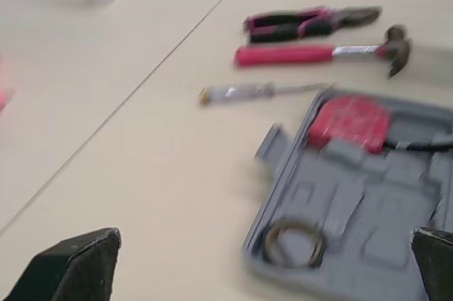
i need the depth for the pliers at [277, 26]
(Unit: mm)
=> I'd say 475 millimetres.
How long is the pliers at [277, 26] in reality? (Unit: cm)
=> 15.4 centimetres, roughly.
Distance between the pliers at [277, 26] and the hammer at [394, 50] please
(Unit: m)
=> 0.134 metres or so.
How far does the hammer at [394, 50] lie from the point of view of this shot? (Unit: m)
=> I'd estimate 0.419 metres.
